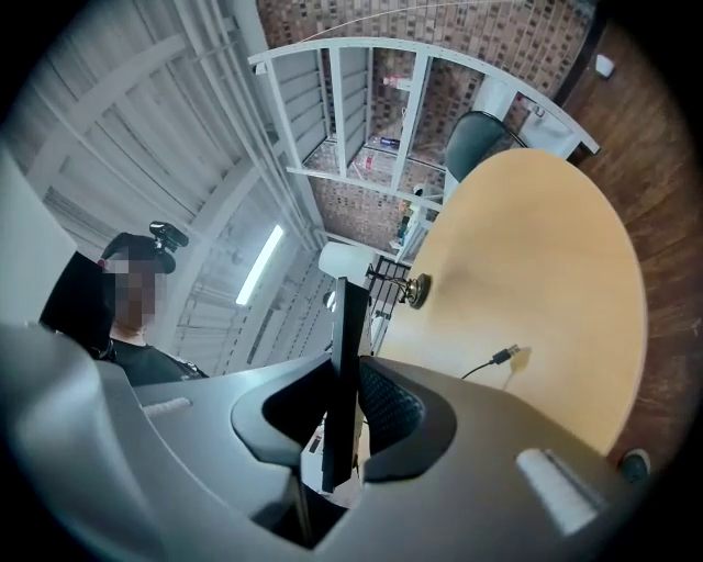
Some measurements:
In this image, the depth of pixel (365, 244) is roughly 3.54 meters.
Pixel (317, 280) sits 4.74 meters from the camera.
From pixel (365, 244) to pixel (230, 160) it is 2.79 meters.
The picture puts pixel (212, 293) at a depth of 2.04 meters.
The distance from the camera to pixel (271, 339) comes out to 3.55 meters.
